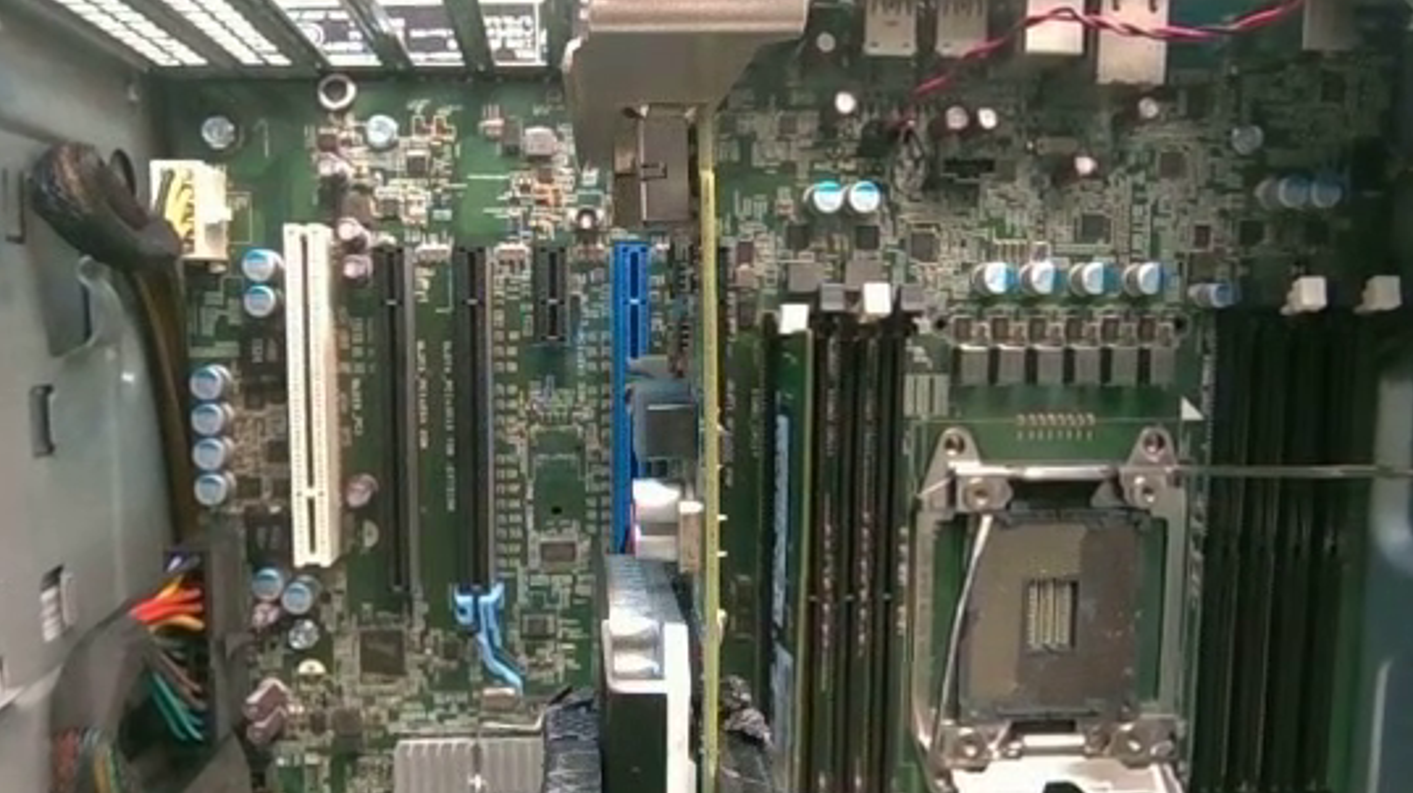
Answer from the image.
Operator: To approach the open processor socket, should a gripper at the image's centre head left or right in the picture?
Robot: right
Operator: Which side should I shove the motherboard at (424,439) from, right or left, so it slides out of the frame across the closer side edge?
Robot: right
